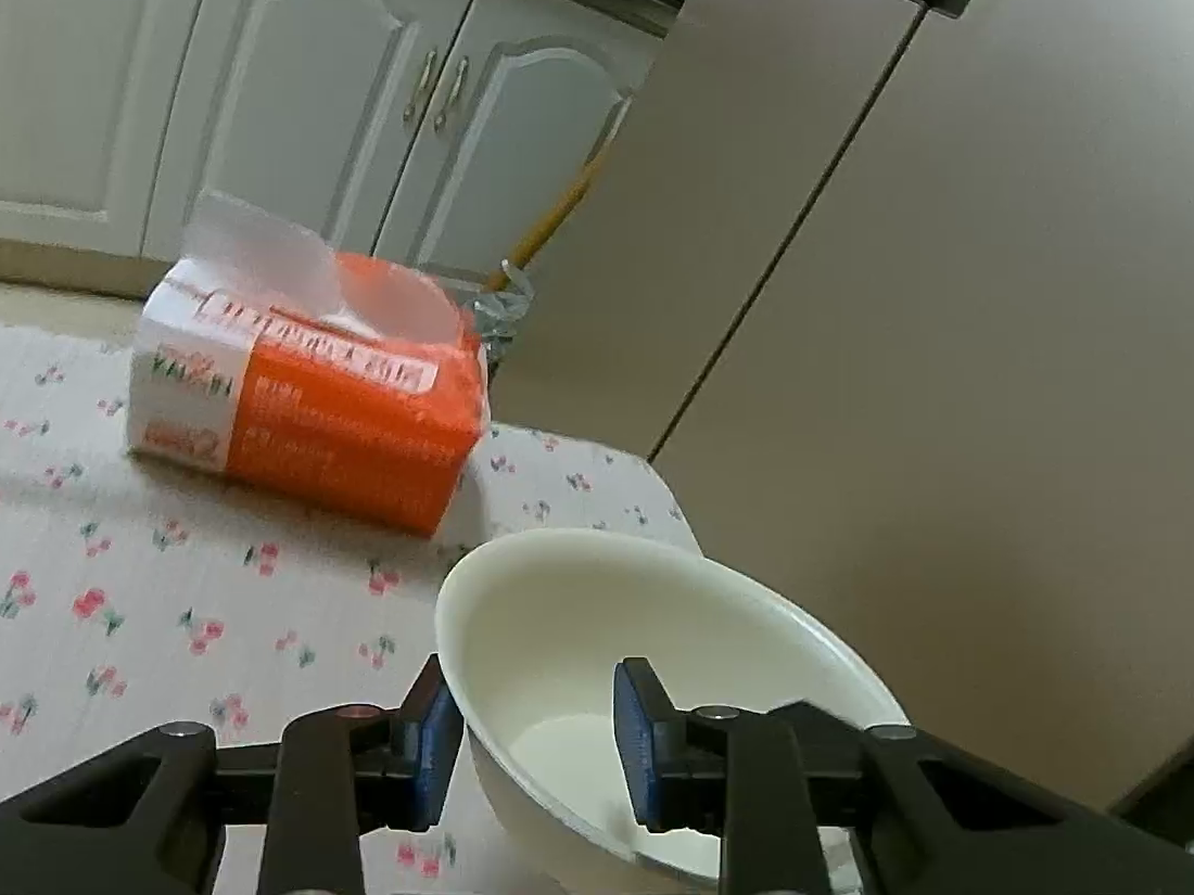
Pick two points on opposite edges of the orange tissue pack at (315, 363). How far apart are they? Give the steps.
Real size ≈ 8.2 cm
Opposite edges: (264, 490), (359, 255)
Size in pixels = √((359 - 264)² + (490 - 255)²) = 253 px
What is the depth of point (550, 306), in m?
0.917
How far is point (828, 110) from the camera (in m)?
0.551
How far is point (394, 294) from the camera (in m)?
0.255
